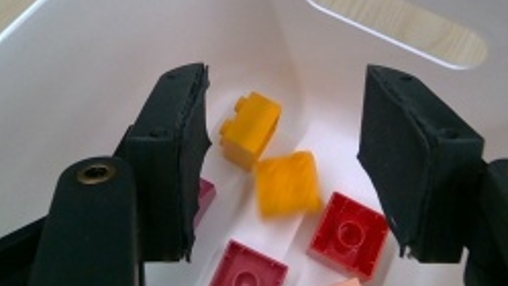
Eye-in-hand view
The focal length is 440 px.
<question>gripper aperture needed for the orange brick seen at (286, 182)? Answer in centimetres.</question>
<answer>Approximately 3.3 cm.</answer>
<question>What's the 3D distance the bin seen at (123, 9) to the orange brick seen at (286, 182)? Answer in centimetres.</question>
<answer>My estimate is 12.4 cm.</answer>
